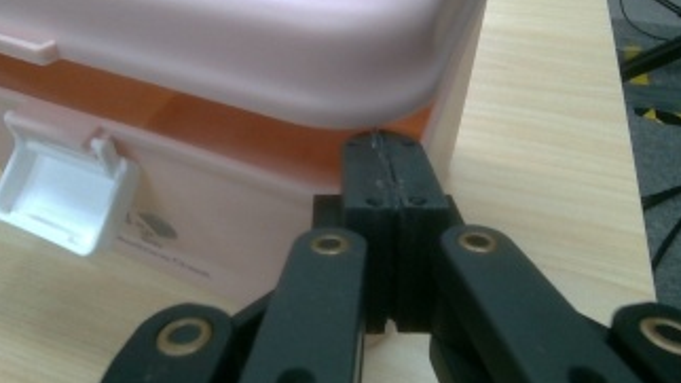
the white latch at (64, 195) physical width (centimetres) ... 4.4
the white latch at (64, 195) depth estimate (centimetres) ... 15.2
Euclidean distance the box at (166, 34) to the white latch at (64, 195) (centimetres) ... 8.9
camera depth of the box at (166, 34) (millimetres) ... 95
